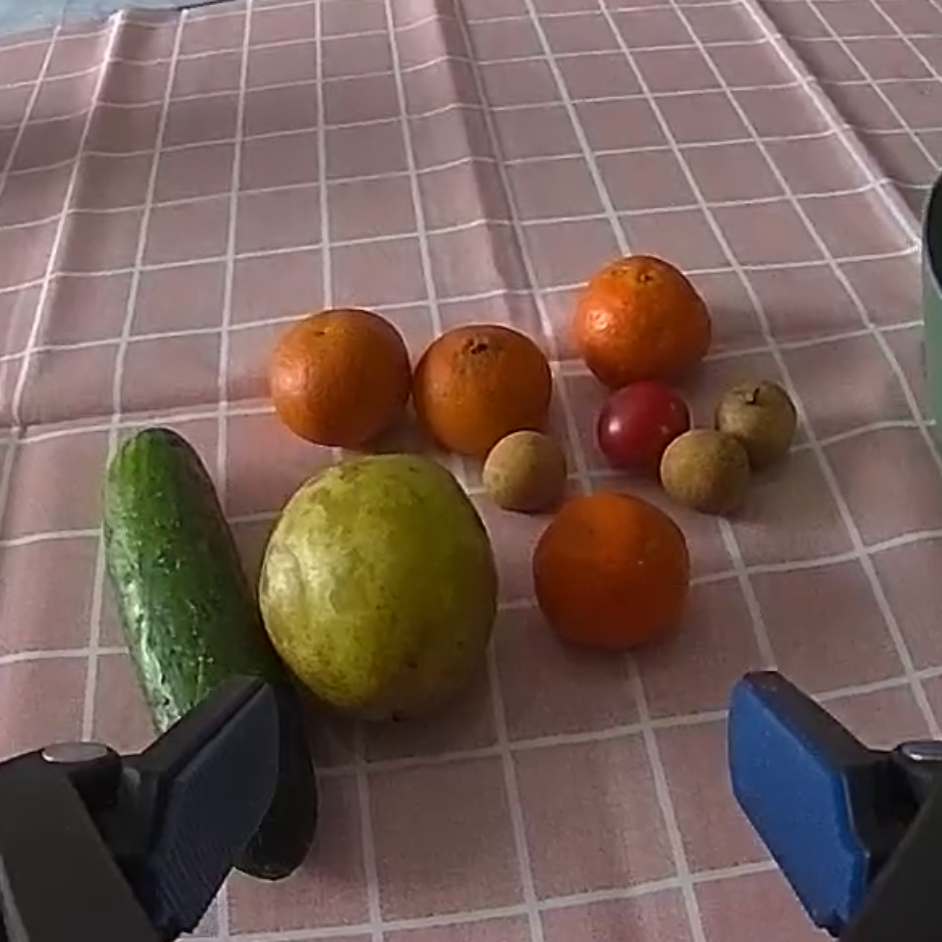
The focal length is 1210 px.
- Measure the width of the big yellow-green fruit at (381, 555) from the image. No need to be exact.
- 6 centimeters.
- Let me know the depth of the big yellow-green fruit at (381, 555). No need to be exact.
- 29 centimeters.
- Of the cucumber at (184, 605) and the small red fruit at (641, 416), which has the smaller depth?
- The cucumber.
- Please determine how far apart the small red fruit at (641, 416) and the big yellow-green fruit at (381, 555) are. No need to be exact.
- 11 centimeters.
